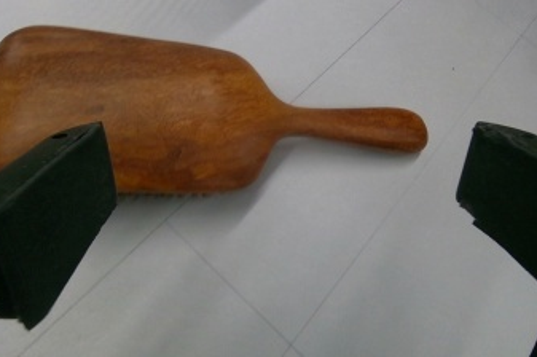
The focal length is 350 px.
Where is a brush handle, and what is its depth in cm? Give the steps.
Position in the image: (384, 128)
Edge pixels: (354, 143), (359, 108)
Size in pixels = sqrt((359 - 354)^2 + (143 - 108)^2) = 35 px
Actual size: about 2.2 cm
Distance = focal length * actual size / size in pixels = 350 * 2.2 / 35 = 22.0 cm
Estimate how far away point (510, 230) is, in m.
0.077
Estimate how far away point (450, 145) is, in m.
0.235
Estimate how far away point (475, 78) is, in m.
0.260
